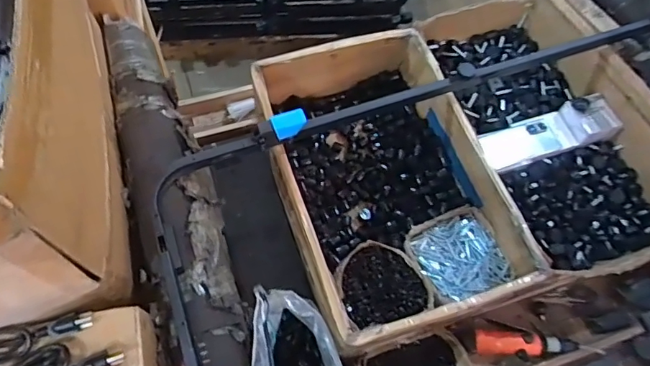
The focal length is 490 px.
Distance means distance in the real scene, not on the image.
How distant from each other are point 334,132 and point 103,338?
59.5 centimetres

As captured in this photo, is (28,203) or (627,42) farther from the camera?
(627,42)

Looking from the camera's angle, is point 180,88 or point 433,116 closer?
point 433,116

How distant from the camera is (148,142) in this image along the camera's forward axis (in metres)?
0.81

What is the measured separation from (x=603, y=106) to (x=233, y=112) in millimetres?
770

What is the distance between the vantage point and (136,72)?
0.86m

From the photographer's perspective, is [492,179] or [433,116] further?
[433,116]

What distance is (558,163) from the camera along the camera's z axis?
1.00m

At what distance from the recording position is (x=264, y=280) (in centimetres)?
88.5

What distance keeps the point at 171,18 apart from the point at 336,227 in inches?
48.73

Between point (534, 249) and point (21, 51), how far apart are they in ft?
2.42

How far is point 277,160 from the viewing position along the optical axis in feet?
2.71

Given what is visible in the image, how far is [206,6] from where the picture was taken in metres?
1.74

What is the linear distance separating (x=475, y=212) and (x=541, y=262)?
168mm

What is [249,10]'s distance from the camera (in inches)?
67.77

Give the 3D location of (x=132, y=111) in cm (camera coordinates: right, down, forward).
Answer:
(-33.4, -12.5, 83.0)

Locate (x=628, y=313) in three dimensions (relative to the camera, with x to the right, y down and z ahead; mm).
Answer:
(569, 244, 960)

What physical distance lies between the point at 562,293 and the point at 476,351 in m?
0.23

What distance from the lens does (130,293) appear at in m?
0.72

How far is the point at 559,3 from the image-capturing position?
3.506 ft

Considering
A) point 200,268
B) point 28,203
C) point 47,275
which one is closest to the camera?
point 28,203

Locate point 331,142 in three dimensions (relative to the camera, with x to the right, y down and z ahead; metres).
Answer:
(0.011, -0.086, 1.022)

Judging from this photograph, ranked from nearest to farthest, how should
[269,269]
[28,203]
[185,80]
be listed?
[28,203]
[269,269]
[185,80]
